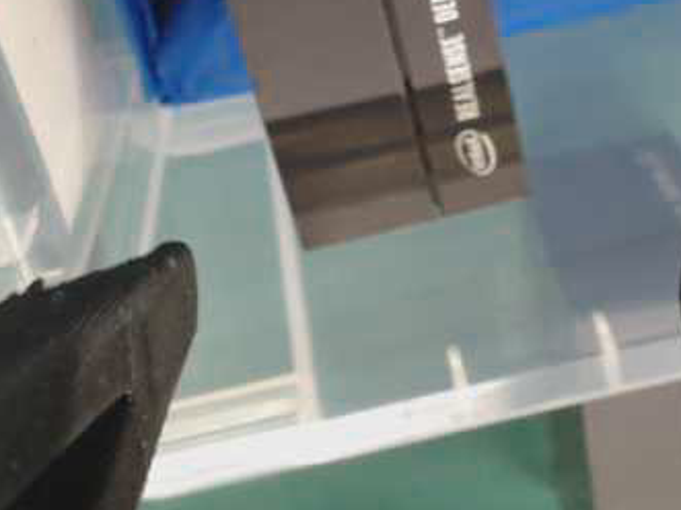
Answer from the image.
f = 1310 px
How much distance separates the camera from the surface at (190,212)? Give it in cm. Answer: That's 33.0 centimetres.
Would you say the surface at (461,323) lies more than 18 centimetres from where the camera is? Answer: Yes.
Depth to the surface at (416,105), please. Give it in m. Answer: Somewhere near 0.277 metres.
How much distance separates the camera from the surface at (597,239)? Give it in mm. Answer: The camera is 289 millimetres from the surface at (597,239).
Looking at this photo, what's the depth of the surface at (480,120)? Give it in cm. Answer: I'd estimate 28.0 centimetres.
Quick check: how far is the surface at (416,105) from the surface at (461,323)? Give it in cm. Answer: About 4.7 centimetres, straight-line.
